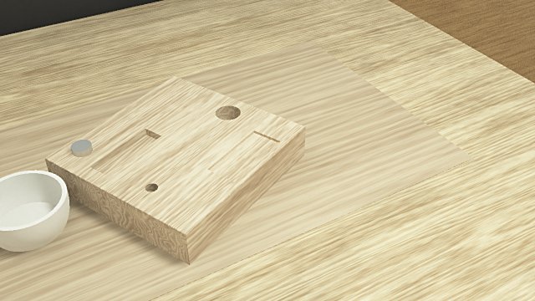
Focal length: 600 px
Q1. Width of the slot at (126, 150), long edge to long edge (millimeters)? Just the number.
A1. 27

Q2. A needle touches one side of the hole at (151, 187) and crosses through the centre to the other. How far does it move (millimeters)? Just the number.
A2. 14

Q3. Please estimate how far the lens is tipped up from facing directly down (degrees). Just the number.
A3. 52

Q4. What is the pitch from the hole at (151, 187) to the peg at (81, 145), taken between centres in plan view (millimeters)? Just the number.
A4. 109

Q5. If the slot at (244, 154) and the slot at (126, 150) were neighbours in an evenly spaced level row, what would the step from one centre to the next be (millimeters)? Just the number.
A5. 135

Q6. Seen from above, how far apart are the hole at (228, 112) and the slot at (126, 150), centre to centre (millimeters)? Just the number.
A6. 135

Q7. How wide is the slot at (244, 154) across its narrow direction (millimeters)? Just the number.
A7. 38

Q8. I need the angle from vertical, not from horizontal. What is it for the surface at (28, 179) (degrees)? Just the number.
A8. 2

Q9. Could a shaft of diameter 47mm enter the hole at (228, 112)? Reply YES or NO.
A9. NO

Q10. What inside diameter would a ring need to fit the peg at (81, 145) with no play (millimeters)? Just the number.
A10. 23

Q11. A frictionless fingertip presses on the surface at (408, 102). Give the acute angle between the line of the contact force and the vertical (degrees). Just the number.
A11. 0

